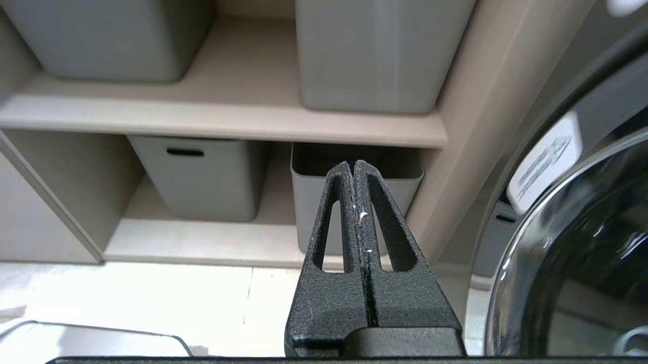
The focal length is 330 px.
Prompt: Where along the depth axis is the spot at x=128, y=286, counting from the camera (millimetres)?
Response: Roughly 795 mm.

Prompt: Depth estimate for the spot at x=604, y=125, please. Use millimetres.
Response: Close to 242 mm.

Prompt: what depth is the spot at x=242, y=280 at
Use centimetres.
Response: It's about 82.3 cm away.

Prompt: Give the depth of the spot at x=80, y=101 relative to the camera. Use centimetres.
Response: Somewhere near 54.5 cm.

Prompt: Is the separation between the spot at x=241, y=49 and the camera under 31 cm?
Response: nope

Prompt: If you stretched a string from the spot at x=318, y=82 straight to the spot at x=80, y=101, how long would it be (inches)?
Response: Roughly 15.6 in in a straight line.

